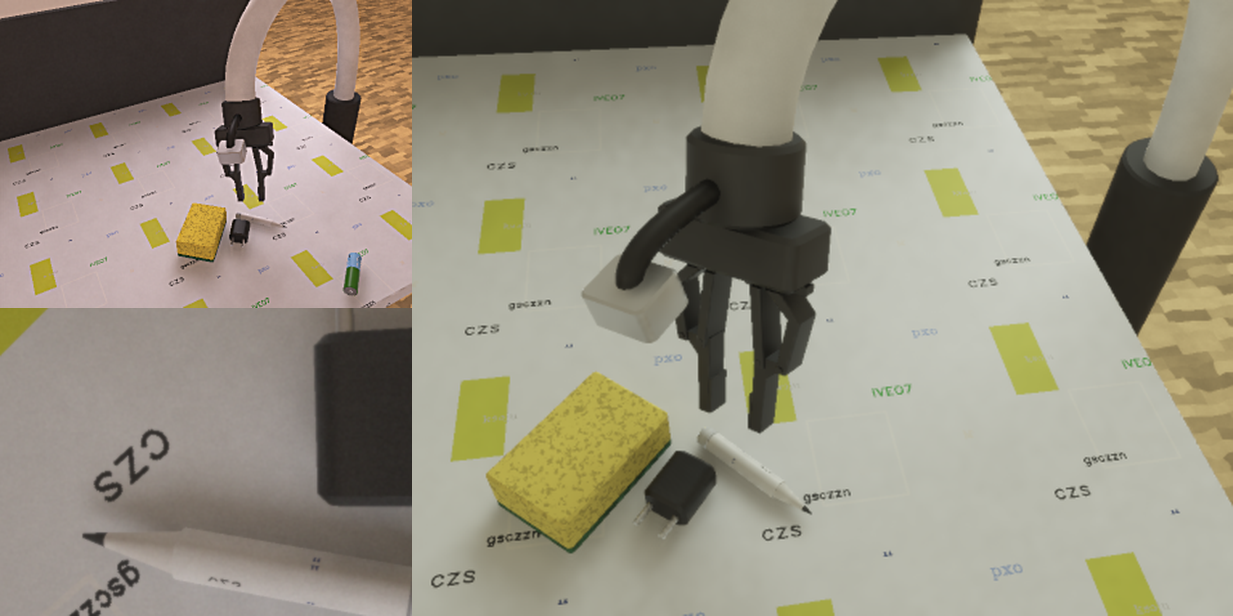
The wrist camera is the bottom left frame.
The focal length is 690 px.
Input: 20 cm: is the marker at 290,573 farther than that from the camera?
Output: no
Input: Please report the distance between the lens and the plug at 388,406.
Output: about 14.2 cm
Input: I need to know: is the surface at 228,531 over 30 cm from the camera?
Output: no
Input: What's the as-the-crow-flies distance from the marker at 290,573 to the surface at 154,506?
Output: about 4.4 cm
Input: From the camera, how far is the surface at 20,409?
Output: about 19.8 cm
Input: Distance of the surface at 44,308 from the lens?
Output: about 19.3 cm
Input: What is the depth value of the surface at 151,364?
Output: about 18.5 cm
